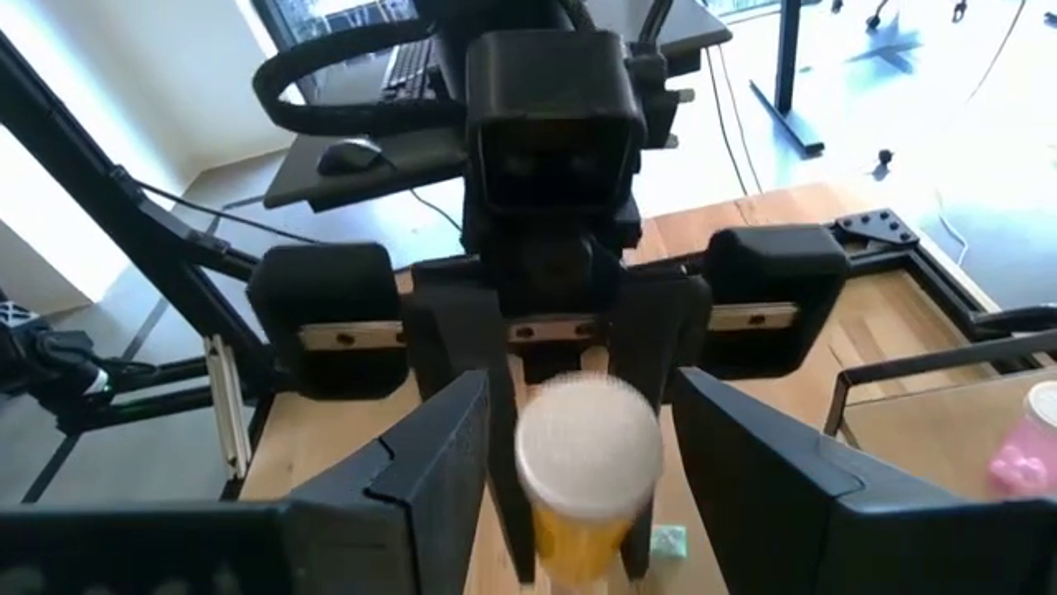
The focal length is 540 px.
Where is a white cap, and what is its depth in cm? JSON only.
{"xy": [588, 447], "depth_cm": 8.8}
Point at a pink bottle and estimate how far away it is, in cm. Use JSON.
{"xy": [1021, 468], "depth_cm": 25.3}
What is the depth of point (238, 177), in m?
3.187
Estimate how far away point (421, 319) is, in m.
0.154
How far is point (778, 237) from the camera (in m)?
0.171
